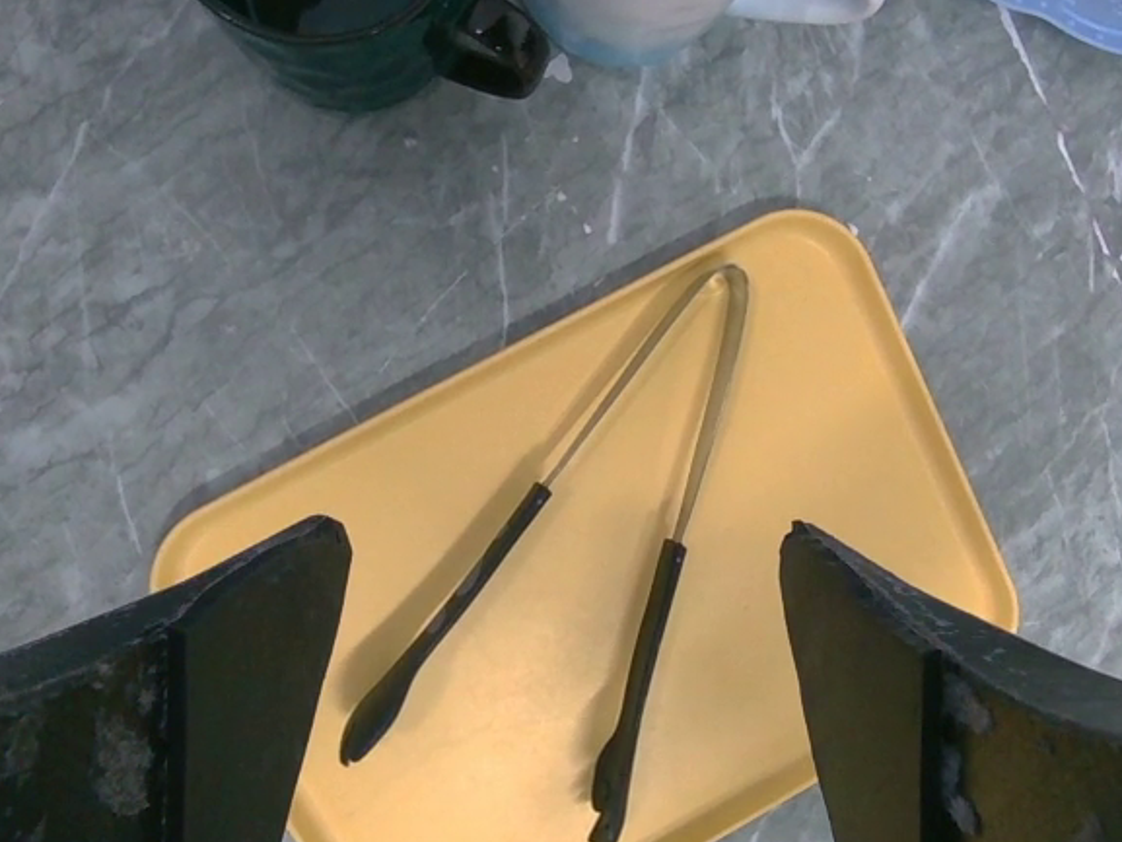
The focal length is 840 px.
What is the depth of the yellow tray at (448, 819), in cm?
35.4
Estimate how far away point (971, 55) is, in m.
0.346
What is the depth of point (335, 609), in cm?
14.5
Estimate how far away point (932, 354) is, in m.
0.358
